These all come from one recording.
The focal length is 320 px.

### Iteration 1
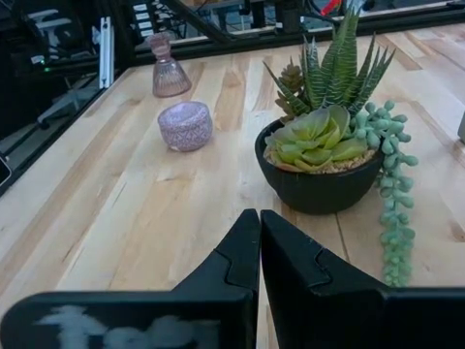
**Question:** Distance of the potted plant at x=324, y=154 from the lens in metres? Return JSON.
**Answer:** {"answer_m": 0.216}


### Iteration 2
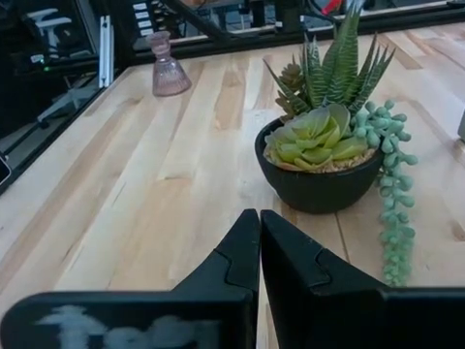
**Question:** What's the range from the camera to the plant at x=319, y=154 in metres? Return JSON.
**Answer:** {"answer_m": 0.217}

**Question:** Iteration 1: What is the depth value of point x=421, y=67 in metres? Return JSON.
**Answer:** {"answer_m": 0.463}

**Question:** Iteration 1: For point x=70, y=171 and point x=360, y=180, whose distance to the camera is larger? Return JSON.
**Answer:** {"answer": "point x=70, y=171"}

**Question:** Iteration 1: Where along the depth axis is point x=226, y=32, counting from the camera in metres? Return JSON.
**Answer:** {"answer_m": 0.663}

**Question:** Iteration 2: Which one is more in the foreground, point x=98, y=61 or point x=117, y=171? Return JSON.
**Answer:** {"answer": "point x=117, y=171"}

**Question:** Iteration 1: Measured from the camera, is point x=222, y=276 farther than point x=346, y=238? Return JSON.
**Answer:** {"answer": false}

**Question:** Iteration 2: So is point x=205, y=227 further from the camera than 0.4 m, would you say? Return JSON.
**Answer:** {"answer": false}

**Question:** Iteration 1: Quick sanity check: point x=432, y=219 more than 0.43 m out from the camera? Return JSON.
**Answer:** {"answer": false}

